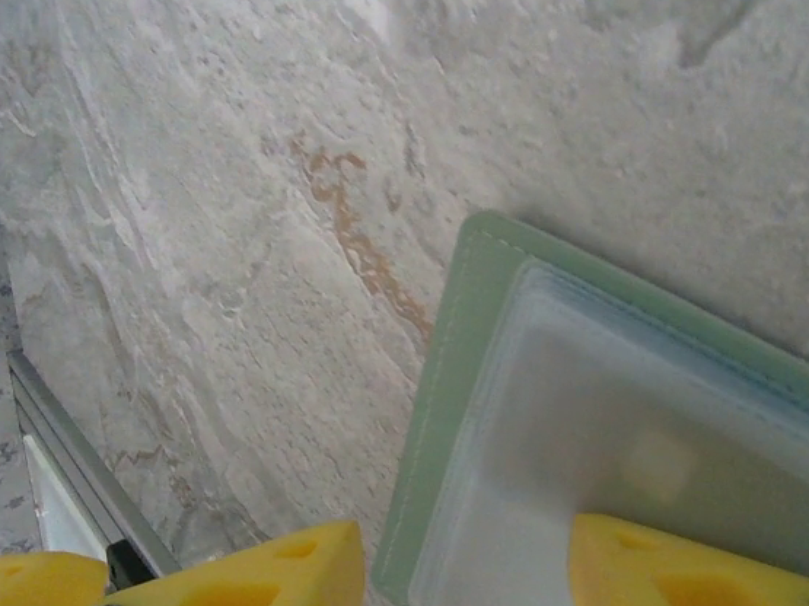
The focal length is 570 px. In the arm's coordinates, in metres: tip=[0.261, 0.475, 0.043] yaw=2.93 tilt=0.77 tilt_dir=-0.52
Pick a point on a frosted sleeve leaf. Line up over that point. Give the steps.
Frosted sleeve leaf: at (525, 560)
Where the gripper would land: (525, 505)
Error right in the picture: about 0.000 m
Error up in the picture: about -0.012 m
Picture right, in the arm's axes = (cos(yaw), sin(yaw)) = (cos(2.93), sin(2.93)) = (-0.978, 0.210)
Picture up, in the arm's axes = (-sin(yaw), cos(yaw)) = (-0.210, -0.978)
Move = error right * picture right + error up * picture up = 0.000 * (-0.978, 0.210) + (-0.012) * (-0.210, -0.978) = (0.003, 0.012) m
New position = tip + move = (0.261, 0.475) + (0.003, 0.012) = (0.264, 0.487) m
Distance to move = sqrt(0.003^2 + 0.012^2) = 0.012 m
Lined up before moving (within 0.02 m)? 0.012 < 0.02, so yes
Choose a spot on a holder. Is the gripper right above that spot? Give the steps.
Holder: at (445, 386)
Where the gripper would land: (525, 505)
Error right in the picture: about -0.023 m
Error up in the picture: about 0.017 m
Picture right, in the arm's axes = (cos(yaw), sin(yaw)) = (cos(2.93), sin(2.93)) = (-0.978, 0.210)
Picture up, in the arm's axes = (-sin(yaw), cos(yaw)) = (-0.210, -0.978)
Move = error right * picture right + error up * picture up = -0.023 * (-0.978, 0.210) + 0.017 * (-0.210, -0.978) = (0.019, -0.021) m
New position = tip + move = (0.261, 0.475) + (0.019, -0.021) = (0.280, 0.454) m
Distance to move = sqrt(0.019^2 + (-0.021)^2) = 0.028 m
Lined up (within 0.02 m)? 0.028 >= 0.02, so no
